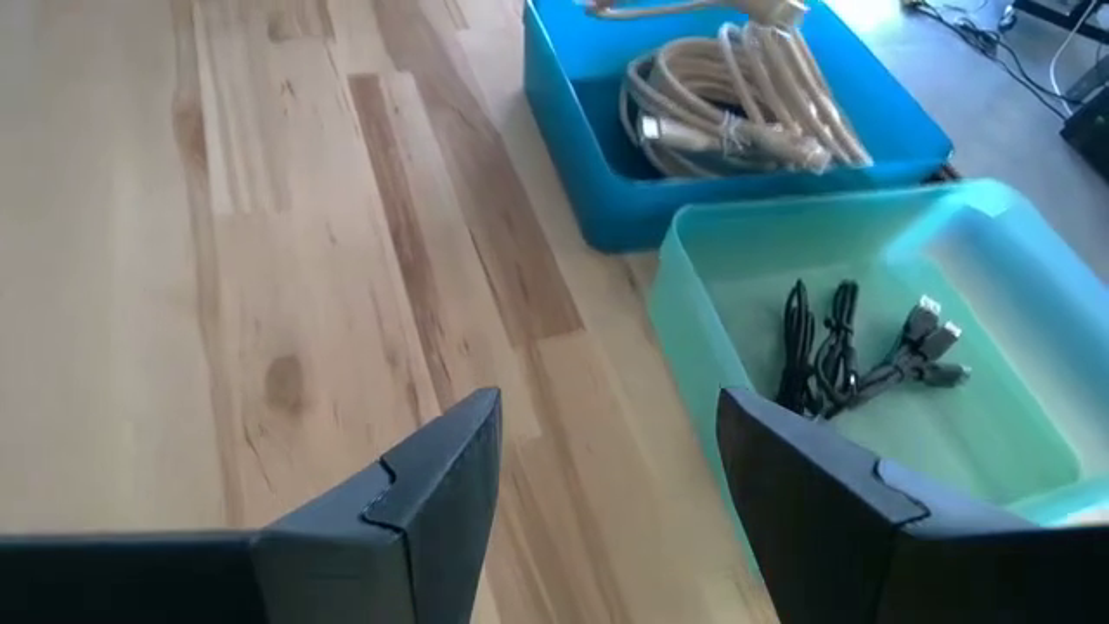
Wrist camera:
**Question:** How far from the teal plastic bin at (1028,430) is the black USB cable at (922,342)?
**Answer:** 0.087m

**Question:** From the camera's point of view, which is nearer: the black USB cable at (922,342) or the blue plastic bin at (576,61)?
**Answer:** The black USB cable

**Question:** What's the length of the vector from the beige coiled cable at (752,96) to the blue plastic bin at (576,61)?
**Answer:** 0.129m

